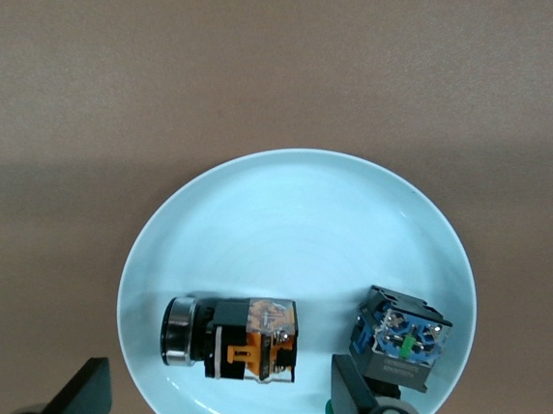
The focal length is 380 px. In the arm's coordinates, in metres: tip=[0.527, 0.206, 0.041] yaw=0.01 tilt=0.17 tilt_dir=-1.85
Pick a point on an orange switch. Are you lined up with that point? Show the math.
Orange switch: at (237, 338)
Spot straight below the gripper: (226, 346)
Error right in the picture ≈ 0.005 m
Error up in the picture ≈ 0.004 m
Picture right, in the arm's axes = (cos(yaw), sin(yaw)) = (cos(0.01), sin(0.01)) = (1.000, 0.010)
Picture up, in the arm's axes = (-sin(yaw), cos(yaw)) = (-0.010, 1.000)
Move = error right × picture right + error up × picture up = 0.005 × (1.000, 0.010) + 0.004 × (-0.010, 1.000) = (0.005, 0.004) m
Target = tip + move = (0.527, 0.206) + (0.005, 0.004) = (0.532, 0.210) m
Length of the move = √(0.005² + 0.004²) = 0.006 m
Lined up (within 0.02 m)? 0.006 < 0.02, so yes
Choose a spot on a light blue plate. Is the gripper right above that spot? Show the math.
Light blue plate: at (302, 228)
Spot straight below the gripper: (226, 346)
Error right in the picture ≈ 0.038 m
Error up in the picture ≈ 0.048 m
Picture right, in the arm's axes = (cos(yaw), sin(yaw)) = (cos(0.01), sin(0.01)) = (1.000, 0.010)
Picture up, in the arm's axes = (-sin(yaw), cos(yaw)) = (-0.010, 1.000)
Move = error right × picture right + error up × picture up = 0.038 × (1.000, 0.010) + 0.048 × (-0.010, 1.000) = (0.038, 0.048) m
Target = tip + move = (0.527, 0.206) + (0.038, 0.048) = (0.565, 0.254) m
Length of the move = √(0.038² + 0.048²) = 0.061 m
Lined up (within 0.02 m)? 0.061 ≥ 0.02, so no
